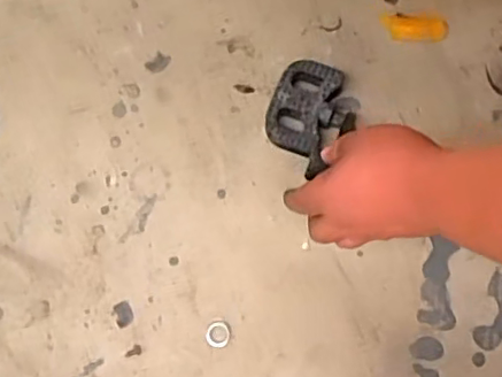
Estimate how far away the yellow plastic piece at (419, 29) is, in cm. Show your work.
Endpoints: (385, 26), (448, 29)
True size ≈ 6.2 cm
Size in pixels = √((448 - 385)² + (29 - 26)²) = 63 px
Focal length ≈ 660 px
Depth = focal length × true size / size in pixels = 660 × 6.2 / 63 = 65.0 cm
